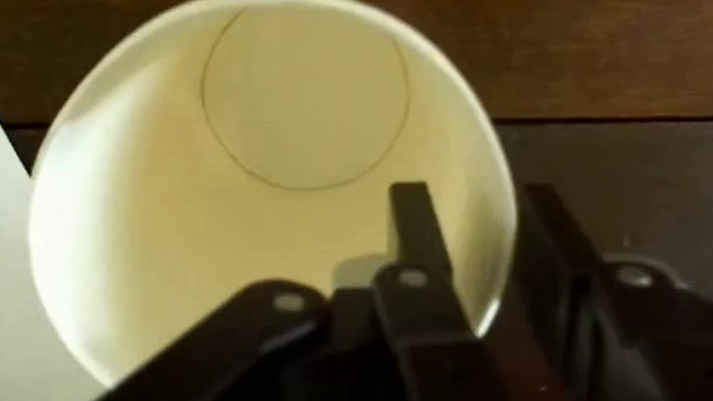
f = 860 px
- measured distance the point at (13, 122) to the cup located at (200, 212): 7.8cm
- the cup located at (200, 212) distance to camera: 22.9cm
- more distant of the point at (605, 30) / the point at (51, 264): the point at (605, 30)
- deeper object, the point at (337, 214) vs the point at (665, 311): the point at (337, 214)
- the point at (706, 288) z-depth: 28.3cm
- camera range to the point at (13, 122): 26.2cm
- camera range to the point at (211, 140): 25.1cm
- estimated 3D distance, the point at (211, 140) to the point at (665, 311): 15.8cm
